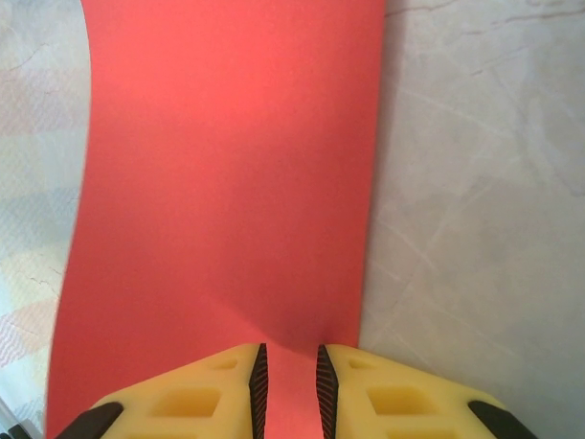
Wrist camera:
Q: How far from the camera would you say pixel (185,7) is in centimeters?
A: 8.8
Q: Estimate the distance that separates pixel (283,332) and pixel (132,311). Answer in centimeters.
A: 7.6
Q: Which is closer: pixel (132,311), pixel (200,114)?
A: pixel (200,114)
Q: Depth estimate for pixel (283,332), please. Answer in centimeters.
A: 9.7
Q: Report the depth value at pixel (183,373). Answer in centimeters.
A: 7.3
